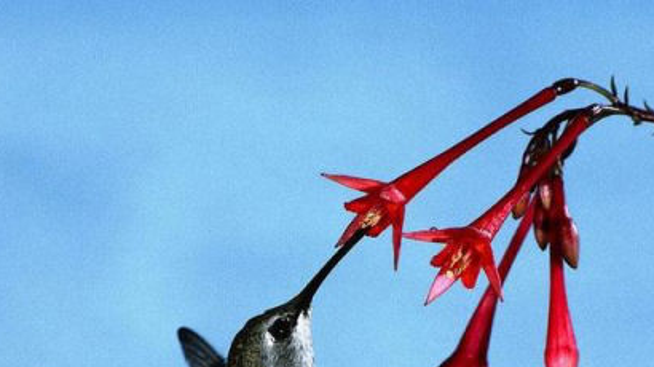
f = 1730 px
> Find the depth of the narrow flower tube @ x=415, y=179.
about 33.9 centimetres
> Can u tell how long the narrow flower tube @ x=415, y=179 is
about 5.3 centimetres
